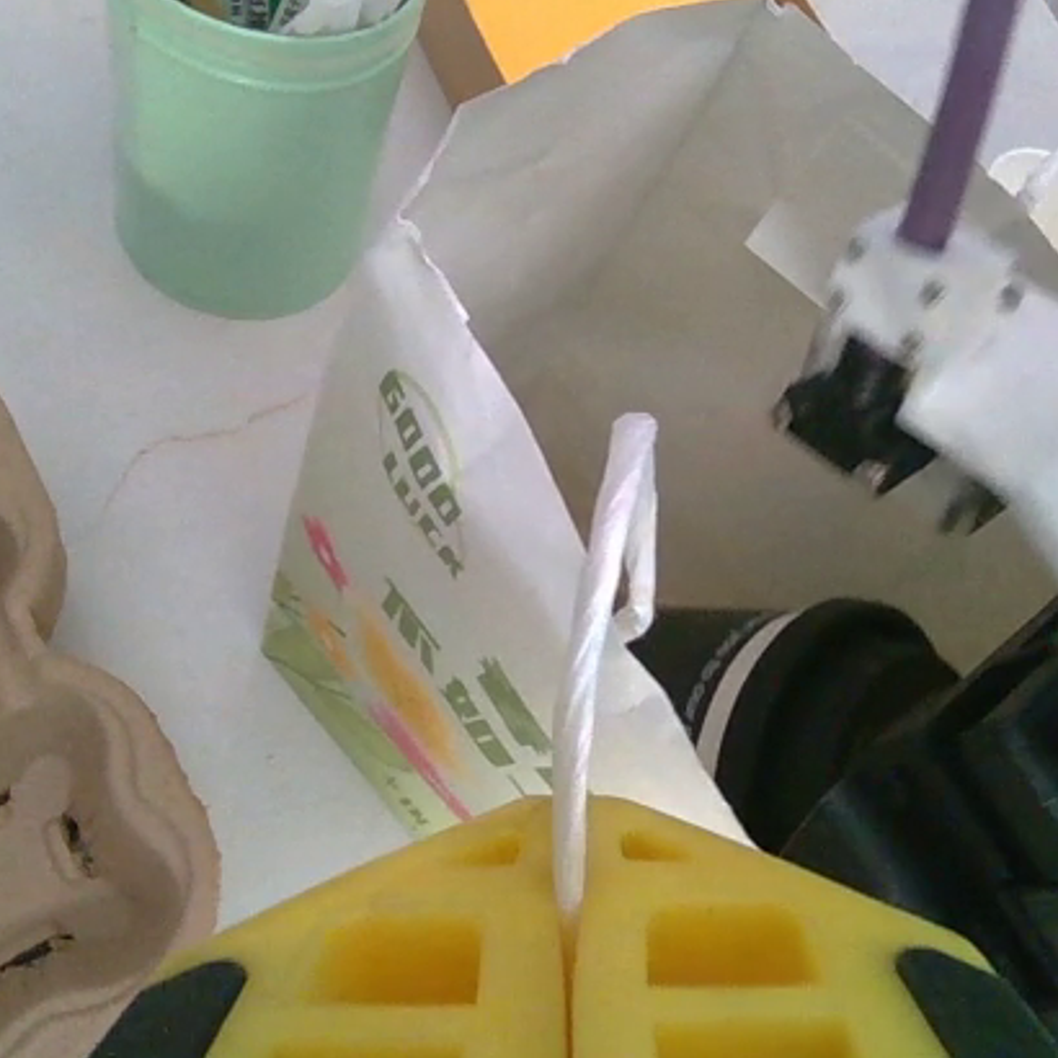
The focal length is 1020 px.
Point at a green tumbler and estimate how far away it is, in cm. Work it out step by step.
Location: (251, 132)
Endpoints: (116, 84), (379, 150)
Span in the image = sqrt((379 - 116)^2 + (150 - 84)^2) = 271 px
Actual span: about 9.2 cm
Distance = focal length * actual span / span in the image = 1020 * 9.2 / 271 = 34.6 cm
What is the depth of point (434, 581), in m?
0.195
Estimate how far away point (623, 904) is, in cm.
7.0
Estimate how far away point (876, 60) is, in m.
0.665
